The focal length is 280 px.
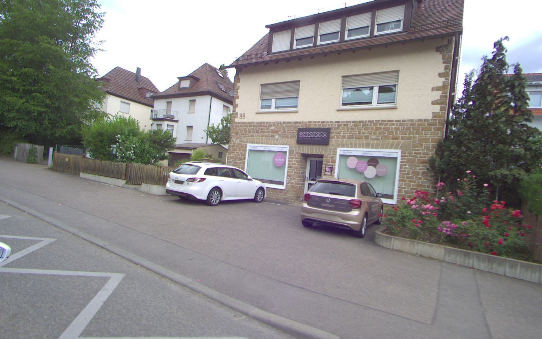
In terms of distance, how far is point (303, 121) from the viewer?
13224 millimetres

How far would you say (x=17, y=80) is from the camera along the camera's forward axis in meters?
18.5

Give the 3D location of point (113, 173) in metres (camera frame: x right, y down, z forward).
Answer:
(-7.04, -0.15, 12.39)

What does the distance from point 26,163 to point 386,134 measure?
21248 mm

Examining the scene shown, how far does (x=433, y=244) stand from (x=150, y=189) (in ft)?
31.9

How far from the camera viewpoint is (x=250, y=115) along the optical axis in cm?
1496

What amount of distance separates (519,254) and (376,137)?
6229 millimetres

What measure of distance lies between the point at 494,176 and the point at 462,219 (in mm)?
2174

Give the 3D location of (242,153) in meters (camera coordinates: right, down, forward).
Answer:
(-1.58, -1.22, 15.04)

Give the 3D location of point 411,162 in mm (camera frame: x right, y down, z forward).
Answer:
(5353, -560, 10692)

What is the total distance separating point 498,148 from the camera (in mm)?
8378

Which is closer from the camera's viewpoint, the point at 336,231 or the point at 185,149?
the point at 336,231

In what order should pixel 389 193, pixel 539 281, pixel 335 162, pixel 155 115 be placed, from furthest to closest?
pixel 155 115, pixel 335 162, pixel 389 193, pixel 539 281

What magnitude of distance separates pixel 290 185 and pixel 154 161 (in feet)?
22.0

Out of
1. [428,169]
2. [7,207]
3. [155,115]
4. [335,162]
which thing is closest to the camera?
[7,207]

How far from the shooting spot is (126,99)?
3545cm

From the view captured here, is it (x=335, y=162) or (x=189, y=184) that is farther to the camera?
(x=335, y=162)

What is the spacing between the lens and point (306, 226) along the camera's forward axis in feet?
25.7

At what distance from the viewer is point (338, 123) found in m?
12.3

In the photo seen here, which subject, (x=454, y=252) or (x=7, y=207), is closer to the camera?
(x=454, y=252)

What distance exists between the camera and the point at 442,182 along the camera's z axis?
33.2 ft

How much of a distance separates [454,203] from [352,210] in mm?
3100

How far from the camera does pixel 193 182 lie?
9.33 meters
